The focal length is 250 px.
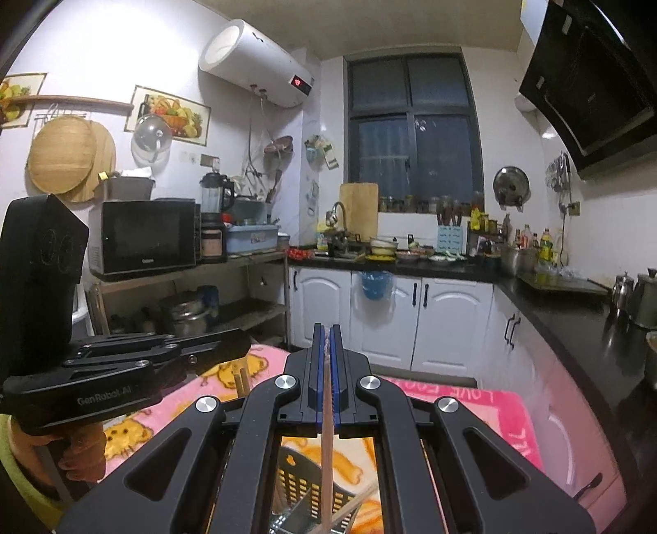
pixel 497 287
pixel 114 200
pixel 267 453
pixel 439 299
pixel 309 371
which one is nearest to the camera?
pixel 267 453

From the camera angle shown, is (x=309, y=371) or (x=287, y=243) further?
(x=287, y=243)

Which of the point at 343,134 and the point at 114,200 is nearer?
the point at 114,200

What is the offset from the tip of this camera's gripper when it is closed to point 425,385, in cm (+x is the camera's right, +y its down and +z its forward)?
(24.7, 25.2, 42.1)

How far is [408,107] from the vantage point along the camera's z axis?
175.8 cm

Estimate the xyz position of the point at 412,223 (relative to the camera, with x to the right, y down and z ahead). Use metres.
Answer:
(0.641, -0.349, 1.787)

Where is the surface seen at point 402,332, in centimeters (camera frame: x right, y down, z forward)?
(44.3, 36.5, 138.4)

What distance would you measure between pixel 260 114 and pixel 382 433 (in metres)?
2.109

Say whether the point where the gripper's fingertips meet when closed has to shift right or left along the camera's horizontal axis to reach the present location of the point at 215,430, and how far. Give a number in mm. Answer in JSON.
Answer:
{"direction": "left", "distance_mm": 34}

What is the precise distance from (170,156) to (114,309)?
0.877 meters

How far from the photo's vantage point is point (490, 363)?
3.221 ft

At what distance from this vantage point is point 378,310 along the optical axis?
1.426 meters

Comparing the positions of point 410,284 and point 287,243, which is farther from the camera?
point 287,243

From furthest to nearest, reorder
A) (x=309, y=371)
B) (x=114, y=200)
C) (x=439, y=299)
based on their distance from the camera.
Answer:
(x=439, y=299) → (x=114, y=200) → (x=309, y=371)

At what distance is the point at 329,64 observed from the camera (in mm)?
1848

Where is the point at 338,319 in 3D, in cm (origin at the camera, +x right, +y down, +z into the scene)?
(7.7, 30.7, 154.7)

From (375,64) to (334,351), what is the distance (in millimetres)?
2700

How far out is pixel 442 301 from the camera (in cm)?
125.3

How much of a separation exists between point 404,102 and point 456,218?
1.131 meters

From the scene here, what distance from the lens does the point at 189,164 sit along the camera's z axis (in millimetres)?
1243

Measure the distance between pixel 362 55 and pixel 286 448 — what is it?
276.4 cm

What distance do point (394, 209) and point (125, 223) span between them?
175.3 centimetres

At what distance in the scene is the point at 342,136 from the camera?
192.7 cm

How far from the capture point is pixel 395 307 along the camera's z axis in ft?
4.522

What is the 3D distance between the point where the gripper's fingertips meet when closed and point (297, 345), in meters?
1.667

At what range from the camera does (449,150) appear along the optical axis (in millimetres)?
1676

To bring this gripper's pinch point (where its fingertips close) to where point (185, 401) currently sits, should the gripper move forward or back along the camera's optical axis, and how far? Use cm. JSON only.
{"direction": "forward", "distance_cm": 32.8}
